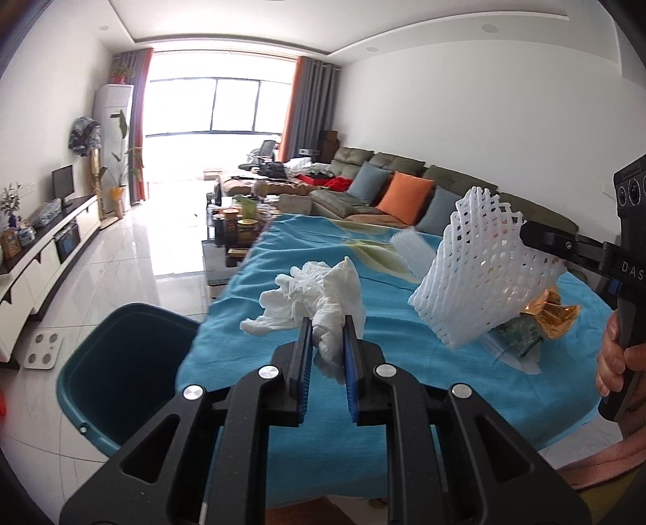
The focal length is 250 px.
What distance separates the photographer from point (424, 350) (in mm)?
210

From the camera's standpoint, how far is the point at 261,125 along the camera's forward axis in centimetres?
421.9

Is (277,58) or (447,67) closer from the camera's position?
(447,67)

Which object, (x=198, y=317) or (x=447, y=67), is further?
(x=447, y=67)

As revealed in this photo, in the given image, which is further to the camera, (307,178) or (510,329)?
(307,178)

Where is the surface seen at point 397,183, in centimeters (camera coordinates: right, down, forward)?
(58.9, -63.9, 195.3)

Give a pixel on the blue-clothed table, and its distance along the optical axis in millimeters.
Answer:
(235, 360), 170 millimeters

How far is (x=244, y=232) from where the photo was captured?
1.027 metres

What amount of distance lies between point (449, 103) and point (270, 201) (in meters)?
1.883

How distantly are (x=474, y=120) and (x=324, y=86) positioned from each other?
2.477 metres

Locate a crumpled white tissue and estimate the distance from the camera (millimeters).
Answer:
[311, 297], 138 millimeters

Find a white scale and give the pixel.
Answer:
(42,351)

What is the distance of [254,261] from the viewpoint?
0.326m

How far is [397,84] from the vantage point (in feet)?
7.481

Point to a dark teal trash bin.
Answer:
[117, 363]

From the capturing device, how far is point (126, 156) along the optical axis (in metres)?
2.140

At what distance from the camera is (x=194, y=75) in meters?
3.046

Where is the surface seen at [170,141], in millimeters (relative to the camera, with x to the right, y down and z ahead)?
(-2865, -2152, 3498)

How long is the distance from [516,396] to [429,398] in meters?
0.188

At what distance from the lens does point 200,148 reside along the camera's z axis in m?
3.878

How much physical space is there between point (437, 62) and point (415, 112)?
0.660 m
